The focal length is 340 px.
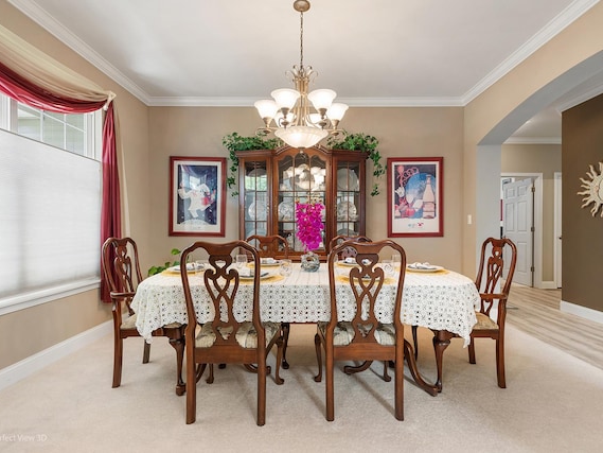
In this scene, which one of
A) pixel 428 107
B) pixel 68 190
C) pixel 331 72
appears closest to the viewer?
pixel 68 190

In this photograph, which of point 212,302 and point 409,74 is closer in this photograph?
point 212,302

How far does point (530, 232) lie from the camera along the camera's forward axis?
19.4 ft

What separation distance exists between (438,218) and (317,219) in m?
2.67

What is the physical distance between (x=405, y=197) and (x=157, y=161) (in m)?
3.18

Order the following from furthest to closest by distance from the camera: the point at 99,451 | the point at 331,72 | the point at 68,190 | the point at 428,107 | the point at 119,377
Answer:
the point at 428,107, the point at 331,72, the point at 68,190, the point at 119,377, the point at 99,451

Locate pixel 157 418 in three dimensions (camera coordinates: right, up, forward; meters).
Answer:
(-0.80, -1.07, 1.92)

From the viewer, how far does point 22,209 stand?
100 inches

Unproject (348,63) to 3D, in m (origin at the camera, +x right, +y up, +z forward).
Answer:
(0.46, 1.60, 3.32)

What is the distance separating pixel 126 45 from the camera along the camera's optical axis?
10.1 ft

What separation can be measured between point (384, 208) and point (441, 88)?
156 cm

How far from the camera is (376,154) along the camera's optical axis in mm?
4115

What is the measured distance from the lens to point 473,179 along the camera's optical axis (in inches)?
160

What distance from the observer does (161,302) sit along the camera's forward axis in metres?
2.01

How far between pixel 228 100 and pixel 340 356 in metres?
3.52

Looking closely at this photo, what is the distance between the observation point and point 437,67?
3408mm

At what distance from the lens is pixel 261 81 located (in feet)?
12.4

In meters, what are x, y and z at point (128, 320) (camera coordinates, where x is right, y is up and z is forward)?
(-1.13, -0.62, 2.29)

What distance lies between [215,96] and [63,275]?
2575mm

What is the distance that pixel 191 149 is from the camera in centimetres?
438

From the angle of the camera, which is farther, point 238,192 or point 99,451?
point 238,192

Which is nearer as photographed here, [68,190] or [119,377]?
[119,377]

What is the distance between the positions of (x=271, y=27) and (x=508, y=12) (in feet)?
5.96
